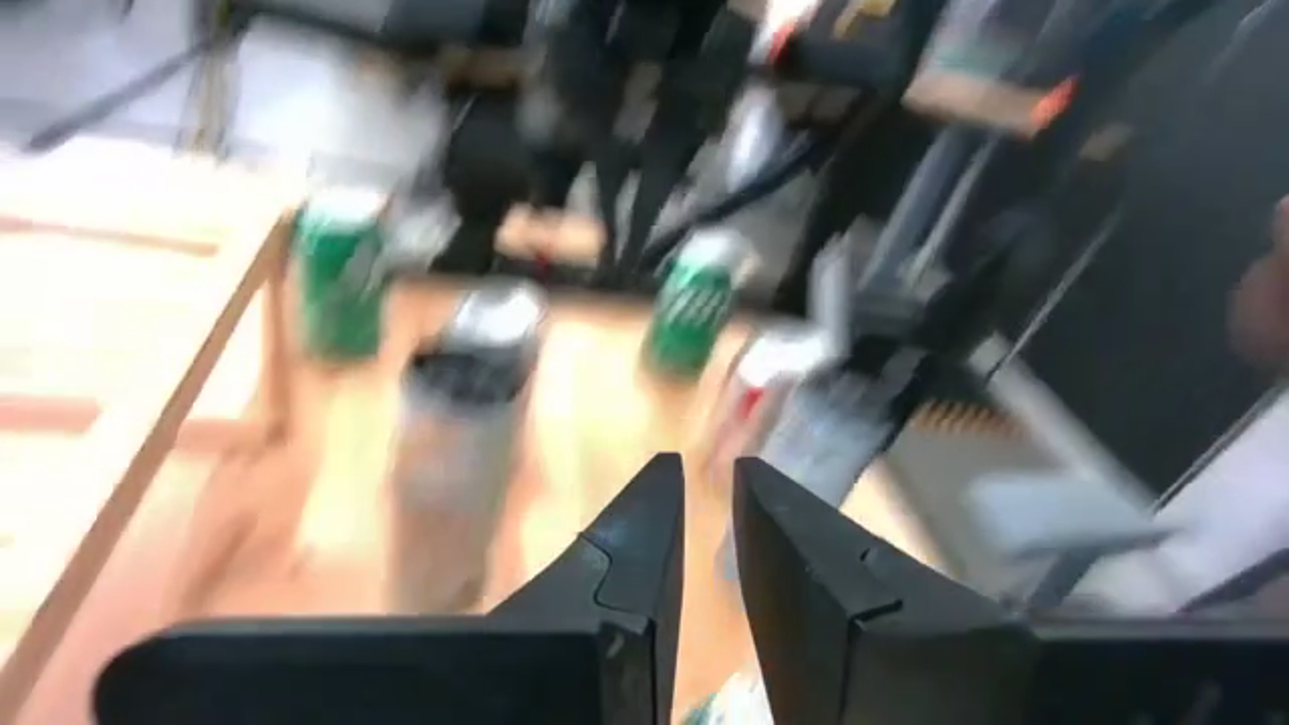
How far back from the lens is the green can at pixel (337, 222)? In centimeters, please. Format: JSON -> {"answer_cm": 44.6}
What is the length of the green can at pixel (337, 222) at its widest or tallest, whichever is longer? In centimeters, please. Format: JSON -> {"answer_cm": 12.9}
